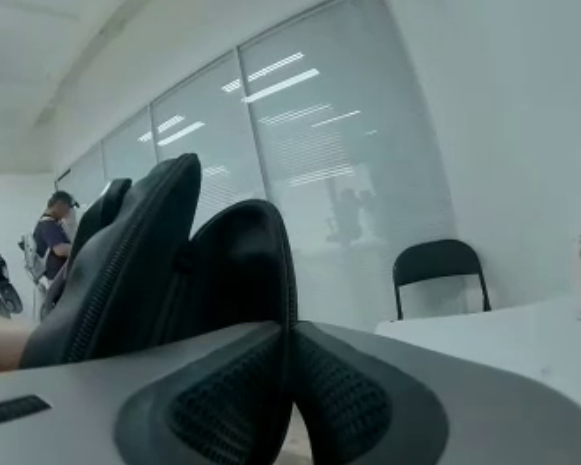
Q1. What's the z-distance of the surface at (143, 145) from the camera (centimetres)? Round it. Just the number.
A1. 232

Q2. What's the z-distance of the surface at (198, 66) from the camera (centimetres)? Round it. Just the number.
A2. 187

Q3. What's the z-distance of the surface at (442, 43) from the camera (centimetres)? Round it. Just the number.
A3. 110

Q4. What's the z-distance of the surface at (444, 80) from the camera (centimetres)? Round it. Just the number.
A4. 115

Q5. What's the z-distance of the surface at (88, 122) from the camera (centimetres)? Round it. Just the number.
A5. 275

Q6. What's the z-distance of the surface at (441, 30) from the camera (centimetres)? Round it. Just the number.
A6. 108

